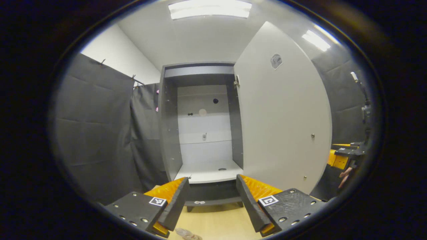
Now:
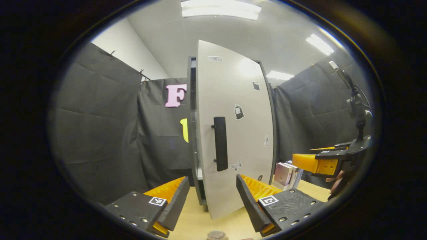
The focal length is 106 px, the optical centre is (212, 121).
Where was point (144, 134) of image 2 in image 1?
[137, 138]
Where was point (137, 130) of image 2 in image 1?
[130, 134]
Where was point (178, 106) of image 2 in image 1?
hidden
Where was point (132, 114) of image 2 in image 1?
[126, 119]
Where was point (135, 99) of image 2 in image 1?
[128, 105]
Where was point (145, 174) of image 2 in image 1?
[140, 175]
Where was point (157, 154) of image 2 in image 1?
[149, 156]
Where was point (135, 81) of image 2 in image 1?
[128, 86]
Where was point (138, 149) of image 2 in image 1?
[132, 152]
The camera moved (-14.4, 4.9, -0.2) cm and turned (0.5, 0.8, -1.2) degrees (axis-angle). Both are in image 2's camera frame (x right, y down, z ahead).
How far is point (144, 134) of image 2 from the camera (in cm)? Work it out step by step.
Match in image 1: (137, 138)
Lens distortion: too large to triangulate
Depth by eye: about 99.0 cm
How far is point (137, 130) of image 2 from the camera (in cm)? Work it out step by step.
Match in image 1: (130, 134)
Lens distortion: too large to triangulate
Depth by eye: about 97.7 cm
